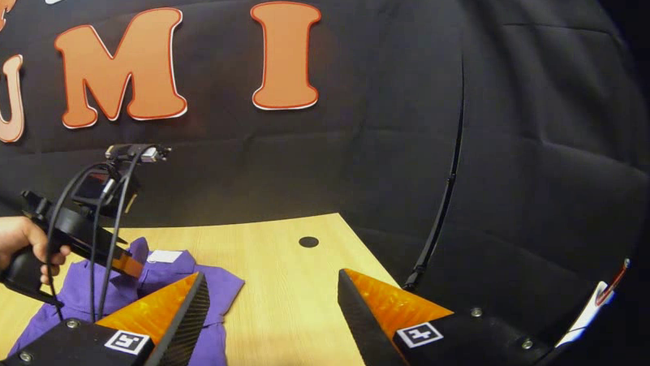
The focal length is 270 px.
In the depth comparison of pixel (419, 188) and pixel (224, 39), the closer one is pixel (224, 39).
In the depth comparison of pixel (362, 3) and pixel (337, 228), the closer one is pixel (362, 3).
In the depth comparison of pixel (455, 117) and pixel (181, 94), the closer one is pixel (181, 94).
